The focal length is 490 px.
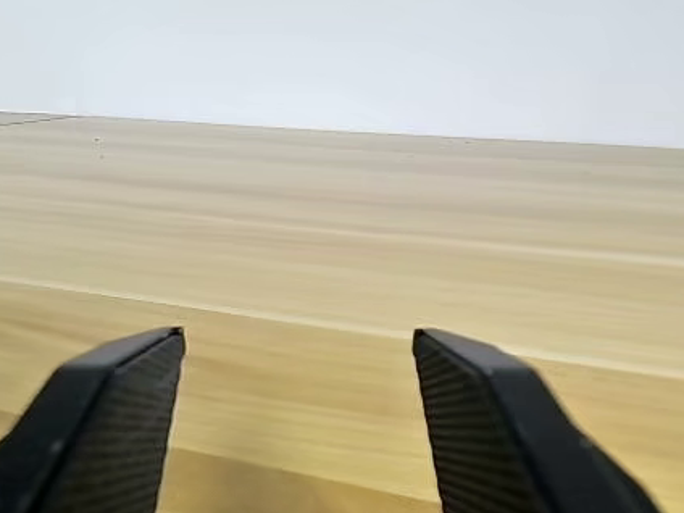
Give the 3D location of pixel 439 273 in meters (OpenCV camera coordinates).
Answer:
(0.051, 0.009, 0.265)

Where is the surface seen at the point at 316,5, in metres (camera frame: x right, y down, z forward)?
(-0.028, -0.265, 0.535)

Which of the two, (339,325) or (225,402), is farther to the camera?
(339,325)

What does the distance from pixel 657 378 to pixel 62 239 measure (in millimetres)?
299

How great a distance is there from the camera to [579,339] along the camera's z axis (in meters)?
0.213

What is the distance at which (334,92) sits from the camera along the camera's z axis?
1.867 ft

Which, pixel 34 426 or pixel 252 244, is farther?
pixel 252 244

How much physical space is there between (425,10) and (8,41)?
1.659 ft

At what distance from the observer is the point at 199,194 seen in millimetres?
364

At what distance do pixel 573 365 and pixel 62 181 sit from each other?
379 millimetres

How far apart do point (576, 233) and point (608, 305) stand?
0.094 metres

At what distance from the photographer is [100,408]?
6.1cm

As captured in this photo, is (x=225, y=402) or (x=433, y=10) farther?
(x=433, y=10)

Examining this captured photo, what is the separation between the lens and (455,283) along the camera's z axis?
0.838 ft

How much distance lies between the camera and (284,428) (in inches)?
5.88

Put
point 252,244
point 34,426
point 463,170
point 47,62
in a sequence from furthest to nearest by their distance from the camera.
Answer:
1. point 47,62
2. point 463,170
3. point 252,244
4. point 34,426

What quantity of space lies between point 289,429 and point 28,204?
11.35 inches

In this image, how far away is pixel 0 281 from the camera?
223 mm

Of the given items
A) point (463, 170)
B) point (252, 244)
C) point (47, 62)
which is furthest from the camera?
point (47, 62)

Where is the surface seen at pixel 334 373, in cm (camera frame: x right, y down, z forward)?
(-0.3, 4.3, 17.7)

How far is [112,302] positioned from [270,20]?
435mm

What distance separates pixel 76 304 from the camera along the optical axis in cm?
20.9

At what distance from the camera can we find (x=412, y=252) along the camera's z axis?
0.288m
